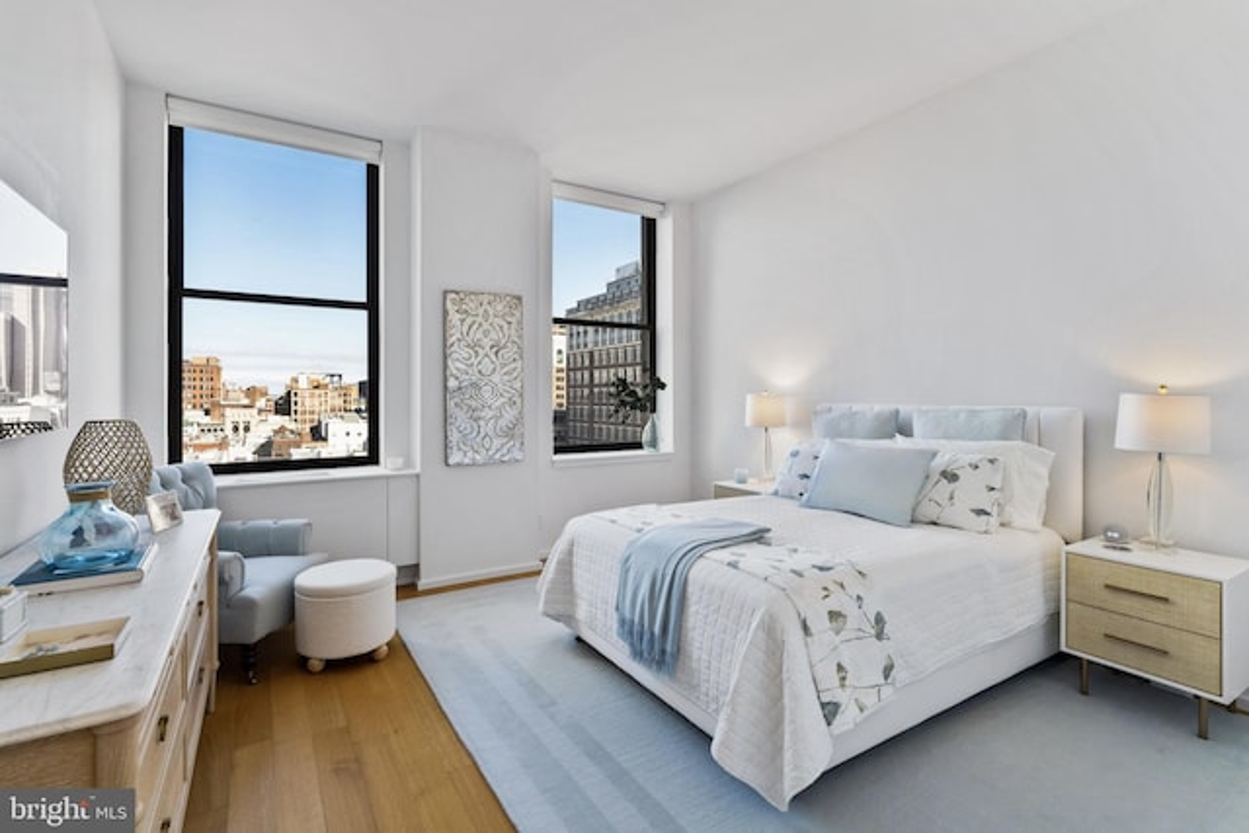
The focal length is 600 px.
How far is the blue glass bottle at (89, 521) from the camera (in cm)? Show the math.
Opposite edges: (40, 538), (140, 538)
True span ≈ 24.0 cm
Span in the image = 140 − 40 = 100 px
Distance = focal length × true span / span in the image = 600 × 24.0 / 100 = 144.0 cm
